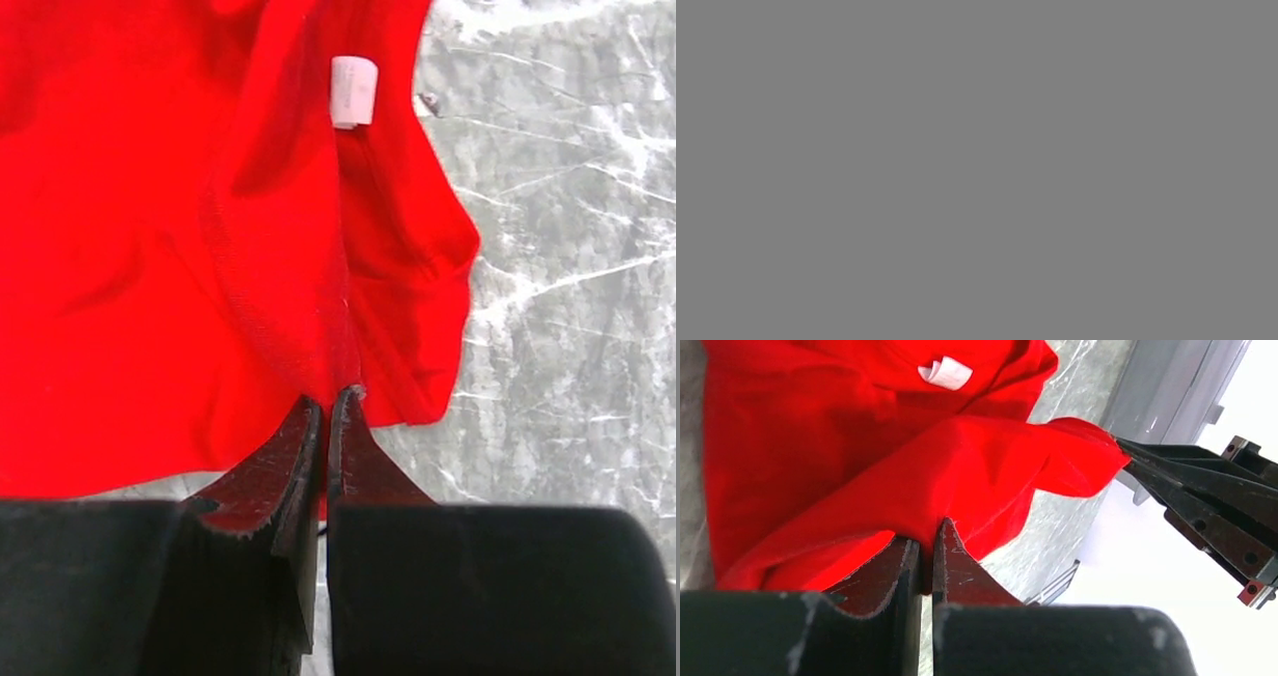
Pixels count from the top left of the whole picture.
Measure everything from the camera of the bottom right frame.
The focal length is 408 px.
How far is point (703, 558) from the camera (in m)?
0.190
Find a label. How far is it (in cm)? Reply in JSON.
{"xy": [945, 373], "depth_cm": 23.7}
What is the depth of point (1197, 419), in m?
0.681
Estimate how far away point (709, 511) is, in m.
0.176
